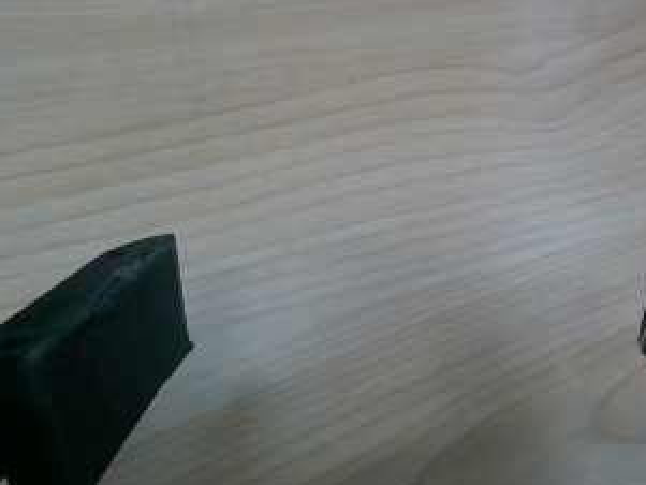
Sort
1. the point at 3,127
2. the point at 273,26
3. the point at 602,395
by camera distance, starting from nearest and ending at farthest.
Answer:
the point at 602,395 → the point at 3,127 → the point at 273,26

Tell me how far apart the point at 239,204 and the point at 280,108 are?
0.04 m

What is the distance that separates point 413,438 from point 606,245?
0.08 meters

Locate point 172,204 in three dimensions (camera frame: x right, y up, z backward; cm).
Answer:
(-4.5, 1.1, -14.7)

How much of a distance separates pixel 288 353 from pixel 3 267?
0.277ft

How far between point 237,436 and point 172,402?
1.8 centimetres

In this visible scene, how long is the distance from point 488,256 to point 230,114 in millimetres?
99

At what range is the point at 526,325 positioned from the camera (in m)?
0.12

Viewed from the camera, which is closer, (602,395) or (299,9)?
(602,395)

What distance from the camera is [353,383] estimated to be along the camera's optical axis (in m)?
0.12

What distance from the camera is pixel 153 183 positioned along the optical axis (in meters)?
0.15

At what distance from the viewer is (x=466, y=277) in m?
0.13

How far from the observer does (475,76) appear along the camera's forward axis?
17.1cm

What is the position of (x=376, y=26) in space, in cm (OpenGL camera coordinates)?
(2.2, 8.8, -18.7)

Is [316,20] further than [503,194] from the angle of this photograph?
Yes

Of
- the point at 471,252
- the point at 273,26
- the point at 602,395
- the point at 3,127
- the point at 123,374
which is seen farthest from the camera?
the point at 273,26

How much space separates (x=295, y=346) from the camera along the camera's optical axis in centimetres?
12.3

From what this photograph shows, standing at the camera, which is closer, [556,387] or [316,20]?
[556,387]

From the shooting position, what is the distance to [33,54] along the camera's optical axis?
7.13 inches

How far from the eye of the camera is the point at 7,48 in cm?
18.3

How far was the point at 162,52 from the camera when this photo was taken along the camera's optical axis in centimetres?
18.1

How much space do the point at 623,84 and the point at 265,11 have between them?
14.5 cm

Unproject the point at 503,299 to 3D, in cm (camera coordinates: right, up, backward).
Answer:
(5.1, -1.6, -12.7)
